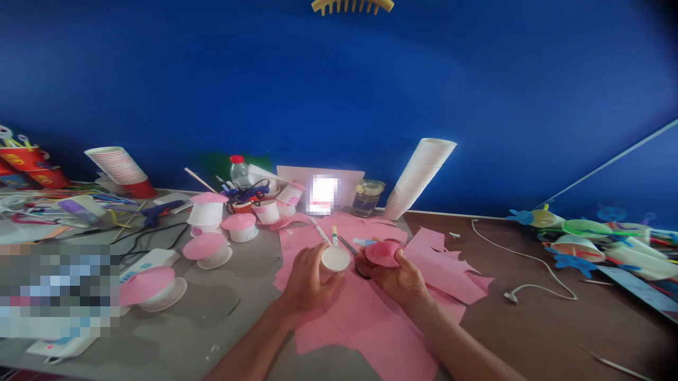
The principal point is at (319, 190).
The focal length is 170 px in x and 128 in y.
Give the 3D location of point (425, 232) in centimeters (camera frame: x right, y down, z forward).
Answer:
(31.0, 16.2, 49.5)

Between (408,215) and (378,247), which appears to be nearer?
(378,247)

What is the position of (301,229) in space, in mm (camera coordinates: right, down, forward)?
(-52, 147, 474)

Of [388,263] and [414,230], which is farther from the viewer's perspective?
[414,230]

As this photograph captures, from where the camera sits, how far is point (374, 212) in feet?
1.847

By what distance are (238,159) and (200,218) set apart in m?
0.212

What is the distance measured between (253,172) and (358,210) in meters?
0.343

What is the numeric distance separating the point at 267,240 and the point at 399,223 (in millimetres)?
396

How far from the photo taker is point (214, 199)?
14.75 inches

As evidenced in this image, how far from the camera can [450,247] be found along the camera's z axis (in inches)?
17.75

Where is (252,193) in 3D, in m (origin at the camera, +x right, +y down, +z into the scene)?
(-0.169, 0.009, 0.424)

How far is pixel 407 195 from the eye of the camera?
0.448 m

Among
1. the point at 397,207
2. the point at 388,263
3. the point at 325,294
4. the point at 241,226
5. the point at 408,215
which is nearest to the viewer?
the point at 325,294

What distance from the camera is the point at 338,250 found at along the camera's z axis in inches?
12.29

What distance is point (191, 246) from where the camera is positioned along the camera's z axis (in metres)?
0.342

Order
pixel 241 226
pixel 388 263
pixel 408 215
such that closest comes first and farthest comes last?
pixel 388 263 < pixel 241 226 < pixel 408 215

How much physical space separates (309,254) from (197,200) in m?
0.281

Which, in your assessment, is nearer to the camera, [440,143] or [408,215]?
[440,143]

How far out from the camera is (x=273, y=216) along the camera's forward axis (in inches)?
18.65

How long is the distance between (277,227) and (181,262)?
227 millimetres

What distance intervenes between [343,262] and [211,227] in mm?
305

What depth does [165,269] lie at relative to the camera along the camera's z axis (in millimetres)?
307

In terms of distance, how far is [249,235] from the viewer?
437 millimetres
